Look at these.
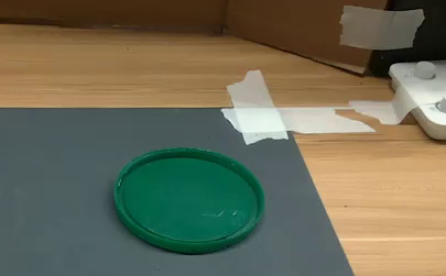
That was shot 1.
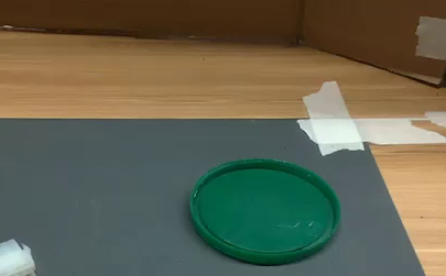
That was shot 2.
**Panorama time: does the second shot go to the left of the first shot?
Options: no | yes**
yes

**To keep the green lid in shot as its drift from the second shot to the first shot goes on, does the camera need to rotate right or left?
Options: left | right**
left

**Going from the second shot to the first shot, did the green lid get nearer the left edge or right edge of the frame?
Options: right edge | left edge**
left edge

